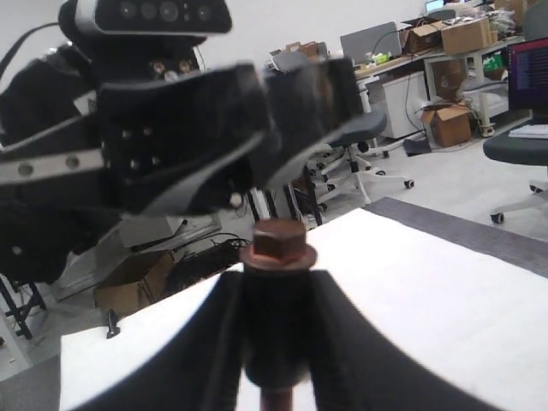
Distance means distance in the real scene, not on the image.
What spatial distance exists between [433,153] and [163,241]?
7.410ft

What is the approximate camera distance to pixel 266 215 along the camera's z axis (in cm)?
208.9

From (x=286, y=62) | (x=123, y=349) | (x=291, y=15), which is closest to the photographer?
(x=123, y=349)

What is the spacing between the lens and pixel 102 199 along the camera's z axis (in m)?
0.16

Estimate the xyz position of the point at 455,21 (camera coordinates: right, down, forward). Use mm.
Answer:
(1474, -1343, 3434)

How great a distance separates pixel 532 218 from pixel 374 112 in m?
1.27

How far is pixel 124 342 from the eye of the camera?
0.67m

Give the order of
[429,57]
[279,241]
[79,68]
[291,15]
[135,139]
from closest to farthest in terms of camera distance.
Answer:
[279,241] → [135,139] → [79,68] → [429,57] → [291,15]

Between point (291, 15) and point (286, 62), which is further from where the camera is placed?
point (291, 15)

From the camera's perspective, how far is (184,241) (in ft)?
10.22

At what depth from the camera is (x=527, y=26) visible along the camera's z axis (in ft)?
6.52

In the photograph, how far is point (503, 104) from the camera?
3349 mm

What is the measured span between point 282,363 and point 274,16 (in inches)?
175.91

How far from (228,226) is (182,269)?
3.230ft

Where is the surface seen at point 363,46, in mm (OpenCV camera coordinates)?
(799, -1261, 3780)

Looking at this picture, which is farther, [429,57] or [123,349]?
[429,57]

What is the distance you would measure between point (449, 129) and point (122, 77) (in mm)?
3505

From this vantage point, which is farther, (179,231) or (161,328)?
(179,231)

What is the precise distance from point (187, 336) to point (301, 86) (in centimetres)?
10.0

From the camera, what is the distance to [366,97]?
361.9 centimetres

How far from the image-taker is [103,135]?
15.9cm

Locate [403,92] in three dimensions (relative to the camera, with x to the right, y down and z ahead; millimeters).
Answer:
(1129, -823, 3677)

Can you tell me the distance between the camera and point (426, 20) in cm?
367.0
